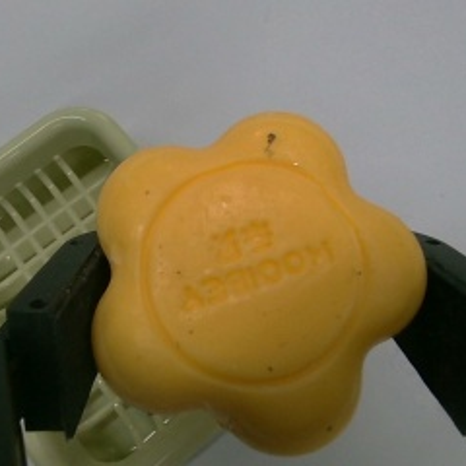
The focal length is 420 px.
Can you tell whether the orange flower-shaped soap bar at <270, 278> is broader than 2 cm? Yes.
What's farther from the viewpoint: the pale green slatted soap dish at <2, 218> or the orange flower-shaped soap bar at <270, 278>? That would be the pale green slatted soap dish.
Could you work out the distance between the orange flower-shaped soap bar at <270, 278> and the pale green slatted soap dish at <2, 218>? It's about 0.130 m.
